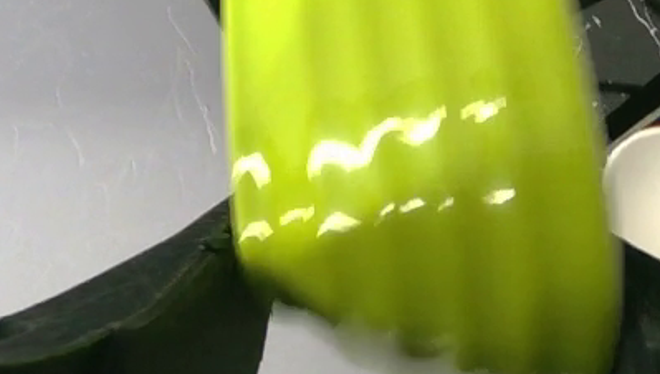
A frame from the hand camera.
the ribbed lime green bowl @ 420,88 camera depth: 9 centimetres
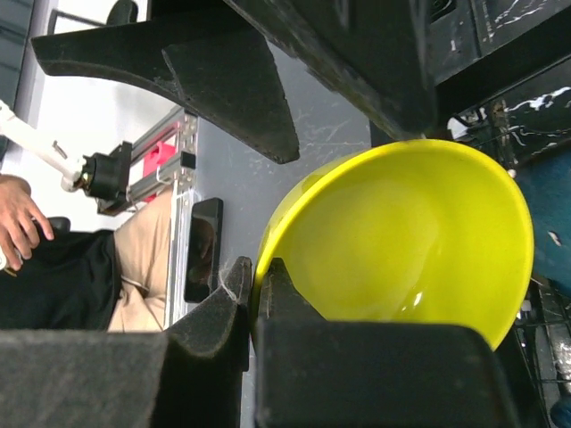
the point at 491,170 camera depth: 13 centimetres
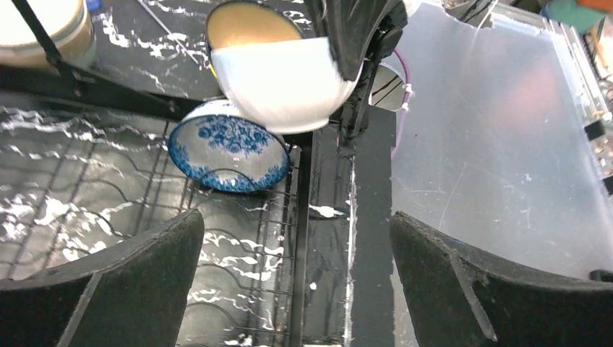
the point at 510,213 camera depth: 44 centimetres
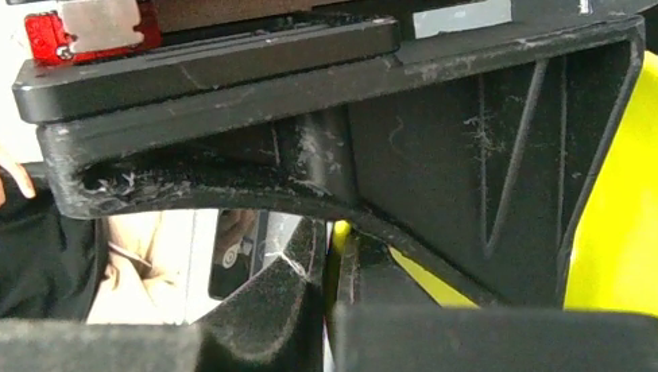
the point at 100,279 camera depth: 88 centimetres
